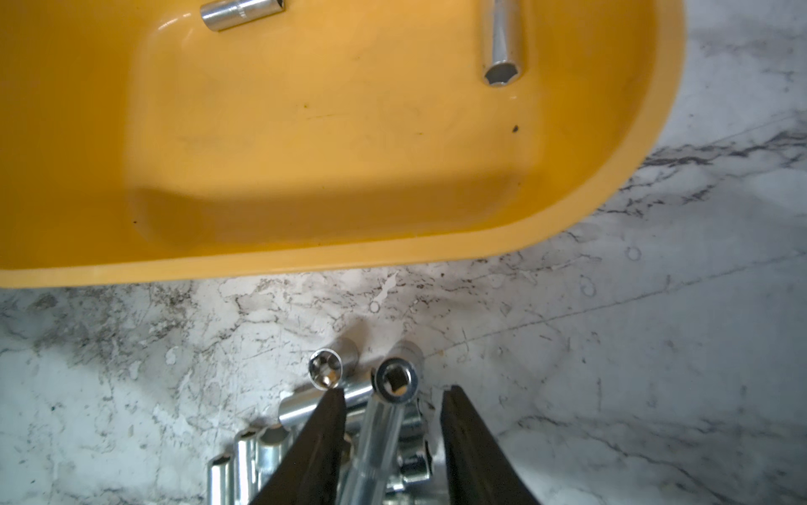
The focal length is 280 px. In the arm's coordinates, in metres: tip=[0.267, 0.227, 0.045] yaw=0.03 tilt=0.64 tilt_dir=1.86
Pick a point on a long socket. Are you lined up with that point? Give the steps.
Long socket: pixel (393, 387)
Where the gripper would land if it went straight down: (401, 397)
Error right in the image ≈ -0.003 m
Error up in the image ≈ 0.002 m
Image right, in the arm's axes = (cos(yaw), sin(yaw)) = (cos(0.03), sin(0.03)) = (1.000, 0.030)
Image up, in the arm's axes = (-sin(yaw), cos(yaw)) = (-0.030, 1.000)
Move = error right × image right + error up × image up = -0.003 × (1.000, 0.030) + 0.002 × (-0.030, 1.000) = (-0.003, 0.002) m
Target = tip + move = (0.267, 0.227) + (-0.003, 0.002) = (0.264, 0.229) m
Length of the move = √((-0.003)² + 0.002²) = 0.004 m
Lined up (within 0.02 m)? 0.004 < 0.02, so yes
